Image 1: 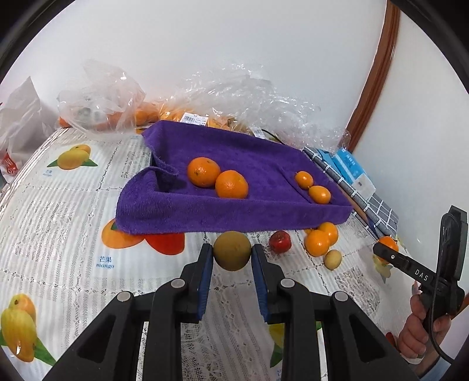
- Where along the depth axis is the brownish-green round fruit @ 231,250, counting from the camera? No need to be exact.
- 0.11 m.
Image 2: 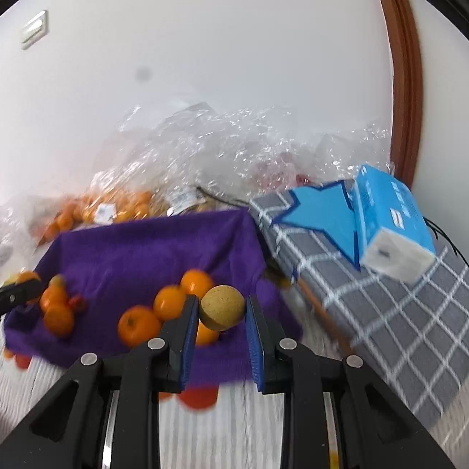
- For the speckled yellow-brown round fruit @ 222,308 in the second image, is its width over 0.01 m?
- Yes.
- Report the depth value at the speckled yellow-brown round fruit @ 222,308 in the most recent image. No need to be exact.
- 0.11 m.
